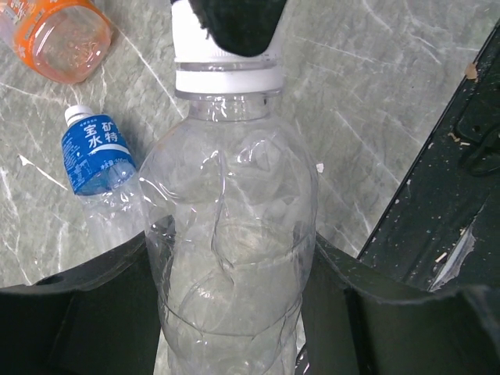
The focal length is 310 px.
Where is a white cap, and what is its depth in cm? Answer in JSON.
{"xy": [76, 112], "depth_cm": 33.8}
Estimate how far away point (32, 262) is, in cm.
38.6
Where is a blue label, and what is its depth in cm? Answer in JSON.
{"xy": [94, 146], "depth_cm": 31.2}
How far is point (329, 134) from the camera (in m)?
0.303
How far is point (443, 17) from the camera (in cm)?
28.5
